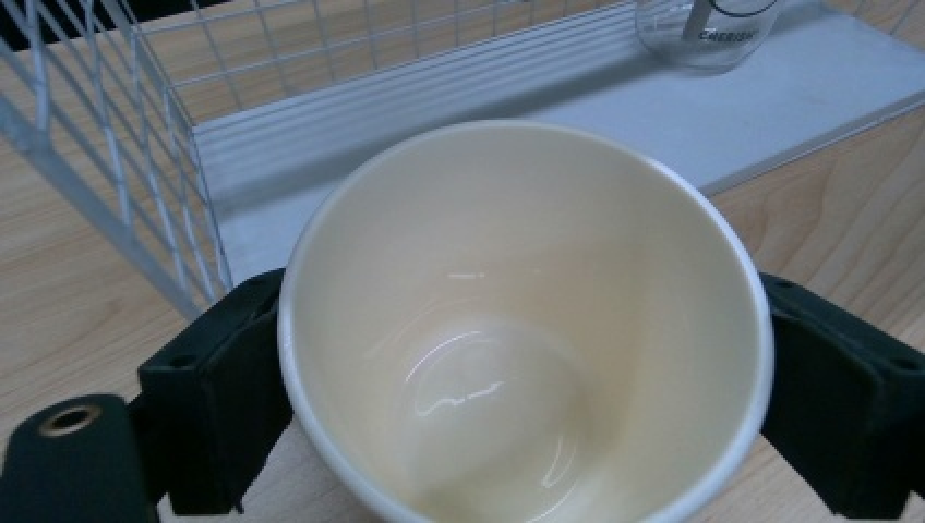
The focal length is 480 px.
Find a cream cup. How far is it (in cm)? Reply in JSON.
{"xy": [524, 327], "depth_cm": 12.8}
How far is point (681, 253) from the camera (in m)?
0.090
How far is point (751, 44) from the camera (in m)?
0.246
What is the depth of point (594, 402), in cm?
11.2
